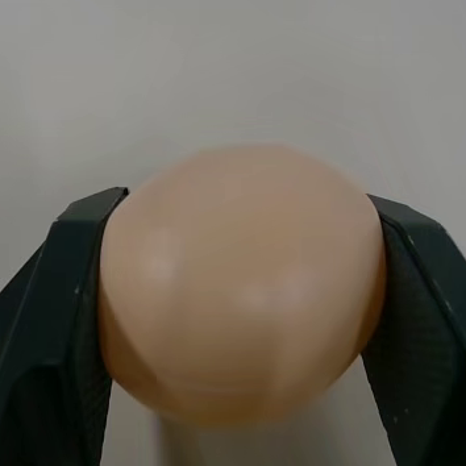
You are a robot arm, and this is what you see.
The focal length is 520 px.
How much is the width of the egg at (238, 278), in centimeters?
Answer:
4.0 centimeters
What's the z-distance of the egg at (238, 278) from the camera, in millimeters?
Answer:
67 millimeters
